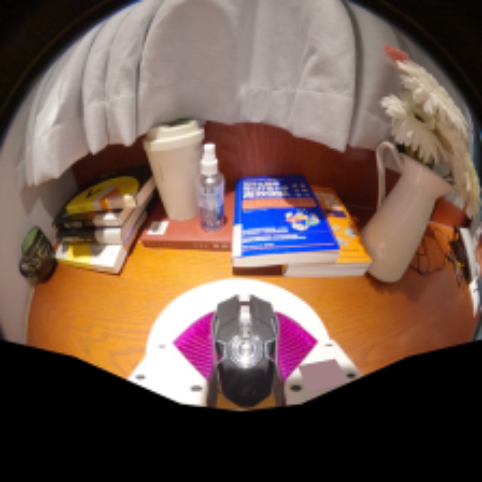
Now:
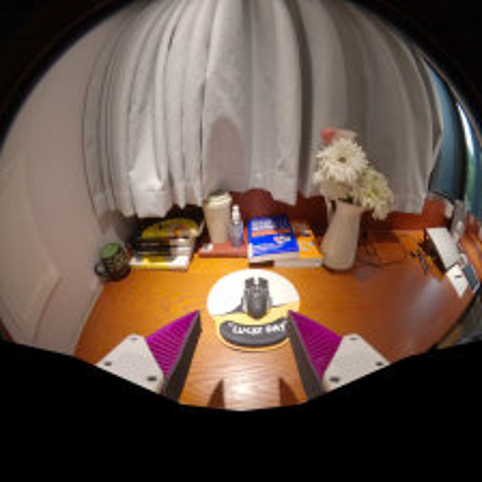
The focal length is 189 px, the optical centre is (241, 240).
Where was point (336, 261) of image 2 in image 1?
[388, 267]
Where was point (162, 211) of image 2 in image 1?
[55, 166]
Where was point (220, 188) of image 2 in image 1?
[183, 115]
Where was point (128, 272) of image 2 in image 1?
[53, 269]
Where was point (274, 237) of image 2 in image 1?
[287, 215]
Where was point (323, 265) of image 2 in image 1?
[368, 274]
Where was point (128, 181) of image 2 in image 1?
[32, 130]
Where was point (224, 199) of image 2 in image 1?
[187, 130]
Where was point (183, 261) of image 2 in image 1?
[114, 255]
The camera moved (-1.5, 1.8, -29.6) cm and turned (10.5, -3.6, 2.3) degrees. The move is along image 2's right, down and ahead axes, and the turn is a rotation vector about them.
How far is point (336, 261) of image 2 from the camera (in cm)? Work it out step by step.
In image 1: (388, 267)
Lens distortion: too large to triangulate
Estimated depth: about 50.6 cm
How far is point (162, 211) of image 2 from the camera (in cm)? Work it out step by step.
In image 1: (55, 166)
Lens distortion: too large to triangulate
Estimated depth: about 43.9 cm
